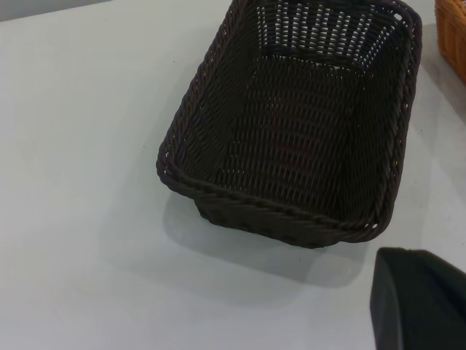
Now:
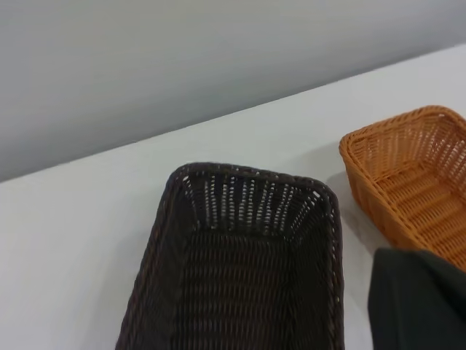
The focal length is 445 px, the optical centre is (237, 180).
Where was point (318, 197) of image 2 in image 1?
[399, 21]
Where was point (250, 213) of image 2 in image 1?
[322, 41]
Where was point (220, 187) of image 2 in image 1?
[294, 7]
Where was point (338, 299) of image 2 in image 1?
[406, 104]
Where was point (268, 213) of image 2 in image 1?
[342, 42]
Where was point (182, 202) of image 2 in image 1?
[253, 14]
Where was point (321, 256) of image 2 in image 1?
[394, 71]
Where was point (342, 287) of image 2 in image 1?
[413, 95]
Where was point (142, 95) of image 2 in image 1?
out of view
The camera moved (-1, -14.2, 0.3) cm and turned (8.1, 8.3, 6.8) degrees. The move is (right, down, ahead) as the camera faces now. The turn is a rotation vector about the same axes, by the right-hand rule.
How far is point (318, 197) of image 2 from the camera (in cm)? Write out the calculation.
In image 1: (399, 21)
Lens distortion: small
Corrected for the turn = (399, 21) rotated by (-8.1, -8.3, -6.8) degrees = (310, 81)
Disparity in y = 81 − 197 = -116 px
Pixels from centre = 81 − 180 = -99 px
Depth = (focal length × move down − pixels from centre × move ahead) / disparity = (445 × (-14.2) − (-99) × 0.3) / (-116) = (-6319 − (-29.7)) / (-116) = -6289.3 / (-116) = 54.2 cm
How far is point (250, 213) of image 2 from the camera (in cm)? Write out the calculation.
In image 1: (322, 41)
Lens distortion: small
Corrected for the turn = (322, 41) rotated by (-8.1, -8.3, -6.8) degrees = (242, 104)
Disparity in y = 104 − 213 = -109 px
Pixels from centre = 104 − 180 = -76 px
Depth = (focal length × move down − pixels from centre × move ahead) / disparity = (445 × (-14.2) − (-76) × 0.3) / (-109) = (-6319 − (-22.8)) / (-109) = -6296.2 / (-109) = 57.8 cm
